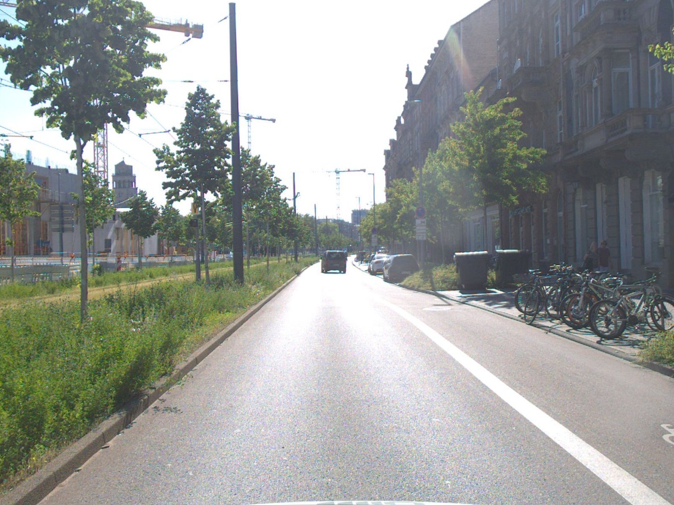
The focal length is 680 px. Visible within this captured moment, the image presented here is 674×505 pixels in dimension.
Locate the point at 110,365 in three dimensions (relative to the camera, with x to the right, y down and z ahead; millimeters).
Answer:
(-2308, 1097, 6949)

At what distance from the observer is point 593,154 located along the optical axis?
2479 cm

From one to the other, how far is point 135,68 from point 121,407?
453 centimetres

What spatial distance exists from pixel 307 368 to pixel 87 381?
344 cm

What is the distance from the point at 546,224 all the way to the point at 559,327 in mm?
23784

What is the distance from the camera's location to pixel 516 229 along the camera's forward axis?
4048 centimetres

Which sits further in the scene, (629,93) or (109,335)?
(629,93)

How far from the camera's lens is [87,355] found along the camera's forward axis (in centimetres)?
673

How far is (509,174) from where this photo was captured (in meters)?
28.2

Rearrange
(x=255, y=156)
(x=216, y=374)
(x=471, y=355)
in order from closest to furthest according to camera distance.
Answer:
(x=216, y=374)
(x=471, y=355)
(x=255, y=156)

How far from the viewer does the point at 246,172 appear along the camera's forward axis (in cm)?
2854

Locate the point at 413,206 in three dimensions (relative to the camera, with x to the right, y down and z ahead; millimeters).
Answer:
(4420, -2513, 39412)

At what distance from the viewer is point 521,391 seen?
25.6 ft

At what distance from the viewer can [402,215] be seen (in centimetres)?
4830

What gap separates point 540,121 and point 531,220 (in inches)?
211

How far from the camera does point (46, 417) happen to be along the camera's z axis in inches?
195

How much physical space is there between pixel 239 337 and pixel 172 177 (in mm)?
7497

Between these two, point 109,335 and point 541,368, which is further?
point 541,368

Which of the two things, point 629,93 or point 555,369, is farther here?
point 629,93

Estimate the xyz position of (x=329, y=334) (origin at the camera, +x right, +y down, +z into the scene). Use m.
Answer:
(-0.15, 1.50, 13.10)

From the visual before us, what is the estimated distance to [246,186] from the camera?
28.4 m

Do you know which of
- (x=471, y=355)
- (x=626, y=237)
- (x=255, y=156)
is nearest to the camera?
(x=471, y=355)

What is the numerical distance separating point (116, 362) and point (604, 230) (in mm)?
25505
